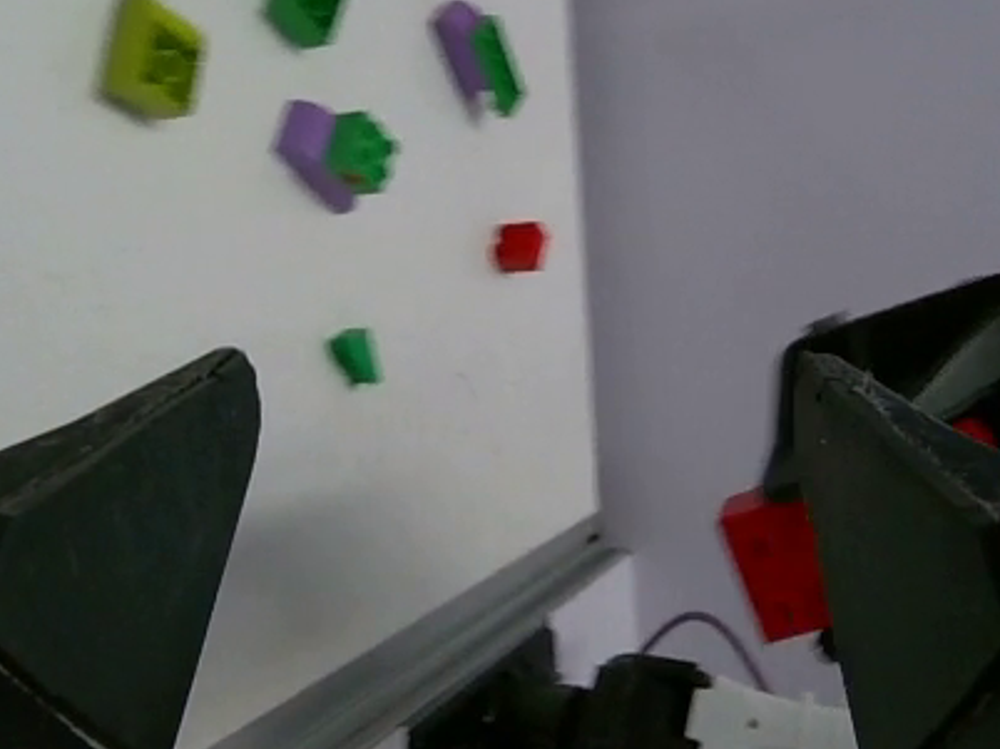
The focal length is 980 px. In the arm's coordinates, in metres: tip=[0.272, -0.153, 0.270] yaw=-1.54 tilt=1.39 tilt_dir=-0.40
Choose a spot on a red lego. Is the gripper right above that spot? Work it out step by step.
Red lego: pixel (774, 561)
Where the gripper would land: left of the picture
Offset right in the picture ≈ 0.097 m
Offset up in the picture ≈ -0.034 m
Picture right, in the arm's axes = (cos(yaw), sin(yaw)) = (cos(-1.54), sin(-1.54)) = (0.031, -1.000)
Picture up, in the arm's axes = (-sin(yaw), cos(yaw)) = (1.000, 0.031)
Move = offset right · picture right + offset up · picture up = 0.097 · (0.031, -1.000) + (-0.034) · (1.000, 0.031) = (-0.031, -0.098) m
Target = tip + move = (0.272, -0.153) + (-0.031, -0.098) = (0.241, -0.251) m
Distance to move = √((-0.031)² + (-0.098)²) = 0.103 m
Lined up (within 0.02 m)? 0.103 ≥ 0.02, so no
